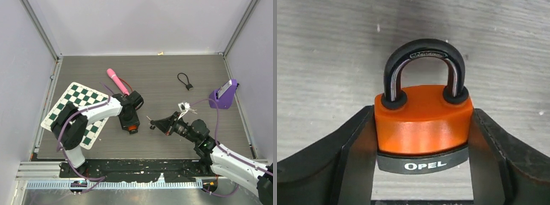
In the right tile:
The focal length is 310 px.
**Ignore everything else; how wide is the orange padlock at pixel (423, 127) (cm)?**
4 centimeters.

